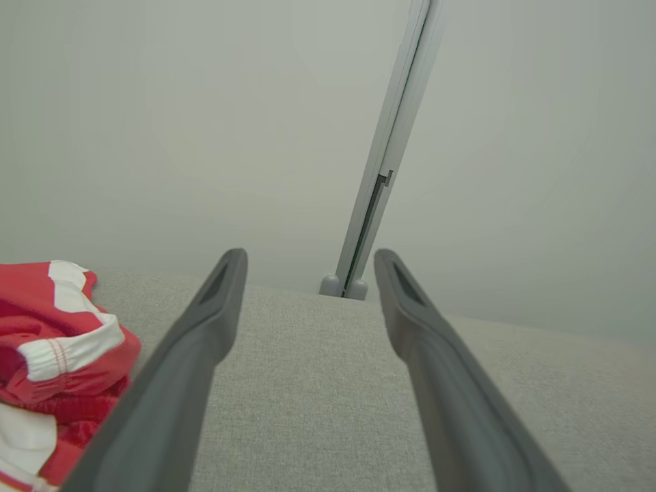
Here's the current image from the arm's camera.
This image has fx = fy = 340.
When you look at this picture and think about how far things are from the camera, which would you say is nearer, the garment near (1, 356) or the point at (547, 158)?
The garment near (1, 356)

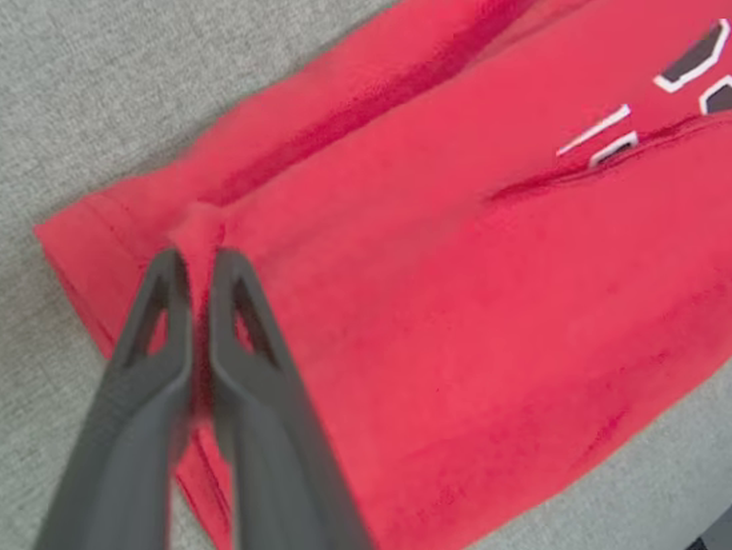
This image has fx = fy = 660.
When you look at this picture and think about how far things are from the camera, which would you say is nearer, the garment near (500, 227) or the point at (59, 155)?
The point at (59, 155)

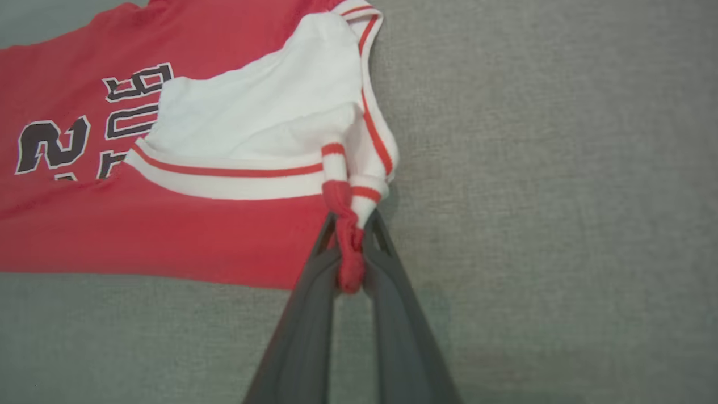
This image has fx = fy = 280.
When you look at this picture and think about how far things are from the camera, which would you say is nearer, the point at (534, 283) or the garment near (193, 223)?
The point at (534, 283)

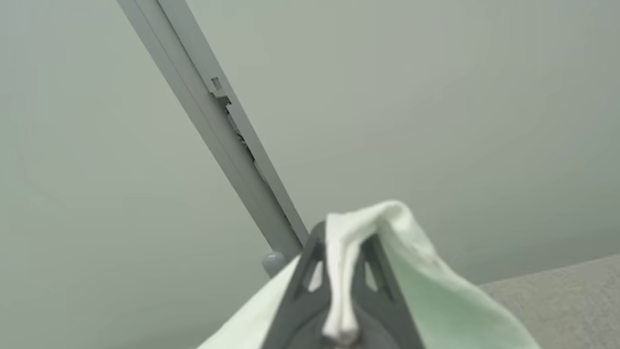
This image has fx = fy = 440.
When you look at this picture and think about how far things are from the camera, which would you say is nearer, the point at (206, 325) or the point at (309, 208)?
The point at (309, 208)

